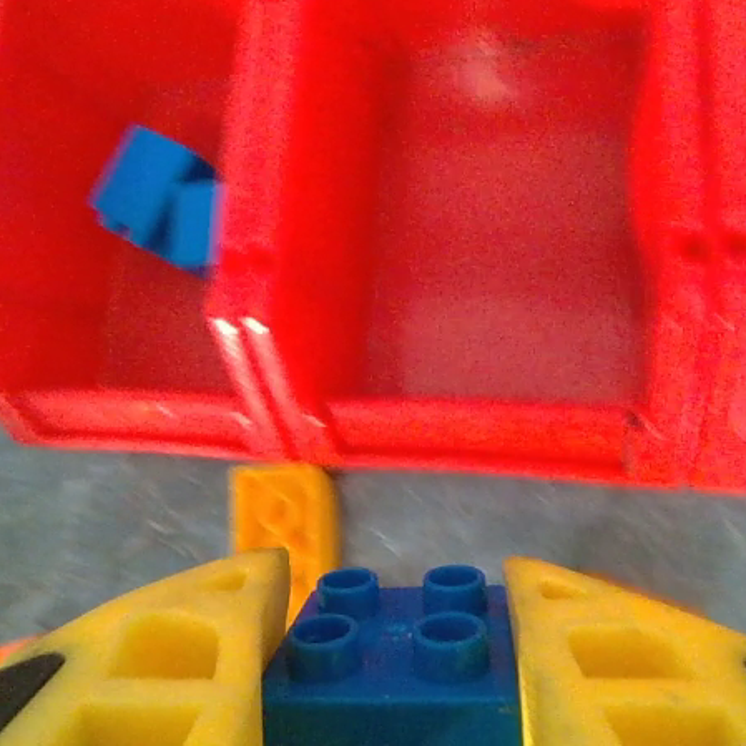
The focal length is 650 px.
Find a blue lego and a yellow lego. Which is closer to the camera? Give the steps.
Blue lego: pixel (379, 667), depth ≈ 7.5 cm
Yellow lego: pixel (283, 505), depth ≈ 23.0 cm
Depths: 7.5 < 23.0
Closer to the camera: blue lego
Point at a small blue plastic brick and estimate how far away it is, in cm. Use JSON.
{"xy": [135, 196], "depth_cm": 25.3}
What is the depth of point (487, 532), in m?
0.227
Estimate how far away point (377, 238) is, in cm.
25.6
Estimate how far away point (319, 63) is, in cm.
20.6
